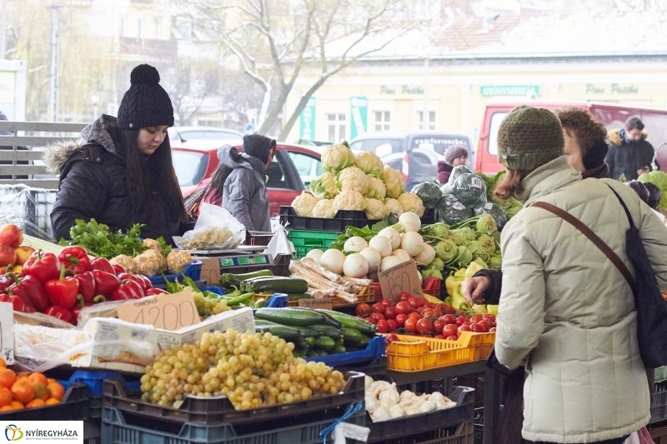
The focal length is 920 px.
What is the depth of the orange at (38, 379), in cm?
286.9
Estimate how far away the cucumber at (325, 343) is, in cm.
375.2
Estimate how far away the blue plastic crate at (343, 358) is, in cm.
380.5
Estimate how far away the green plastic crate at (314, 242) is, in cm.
610.0
